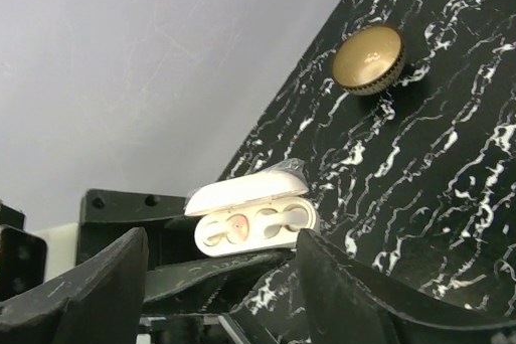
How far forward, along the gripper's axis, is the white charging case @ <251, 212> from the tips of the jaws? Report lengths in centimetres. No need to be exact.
about 4 centimetres
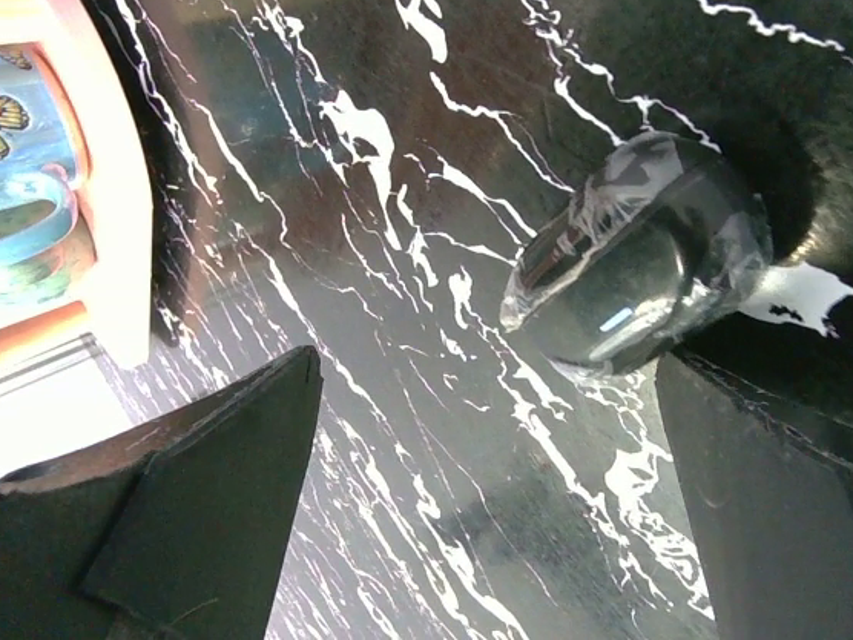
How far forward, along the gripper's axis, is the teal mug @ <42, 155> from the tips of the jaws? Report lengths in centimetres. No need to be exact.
about 18 centimetres
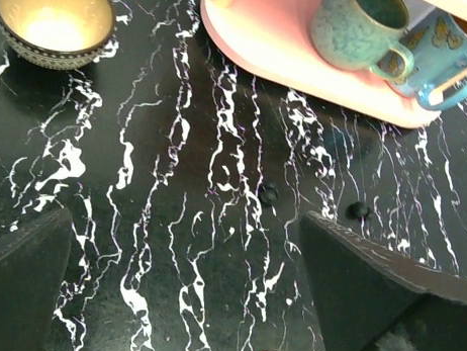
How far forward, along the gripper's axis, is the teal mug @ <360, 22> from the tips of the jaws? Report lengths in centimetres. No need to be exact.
about 35 centimetres
